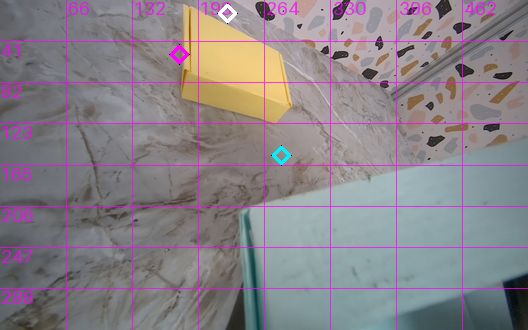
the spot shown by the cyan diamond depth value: 29.5cm.
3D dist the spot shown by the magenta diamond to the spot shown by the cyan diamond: 19.8cm.
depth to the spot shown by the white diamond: 34.3cm.
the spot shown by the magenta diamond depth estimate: 25.8cm.
